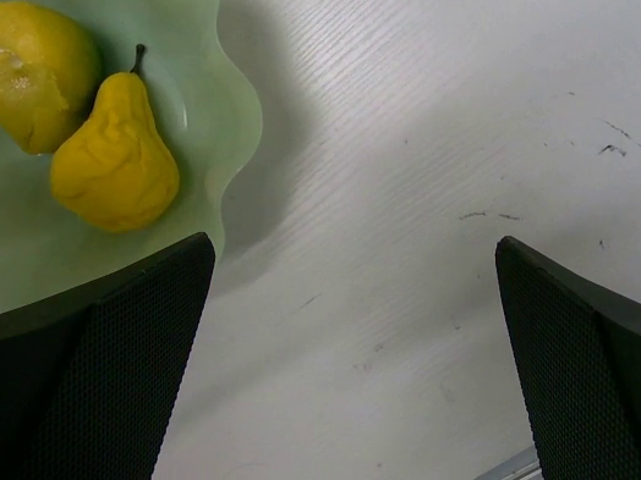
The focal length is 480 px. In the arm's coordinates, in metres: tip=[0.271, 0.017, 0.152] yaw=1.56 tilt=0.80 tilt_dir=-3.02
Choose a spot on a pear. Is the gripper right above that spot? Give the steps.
Pear: pixel (113, 174)
Going straight down, the gripper lands at: (396, 199)
Gap right in the picture: about -0.141 m
Gap up in the picture: about 0.016 m
Picture right, in the arm's axes = (cos(yaw), sin(yaw)) = (cos(1.56), sin(1.56)) = (0.011, 1.000)
Picture up, in the arm's axes = (-sin(yaw), cos(yaw)) = (-1.000, 0.011)
Move = gap right * picture right + gap up * picture up = -0.141 * (0.011, 1.000) + 0.016 * (-1.000, 0.011) = (-0.018, -0.141) m
Goal = tip + move = (0.271, 0.017) + (-0.018, -0.141) = (0.253, -0.124) m
Length of the move = sqrt((-0.018)^2 + (-0.141)^2) = 0.142 m
Lined up (within 0.02 m)? 0.142 >= 0.02, so no
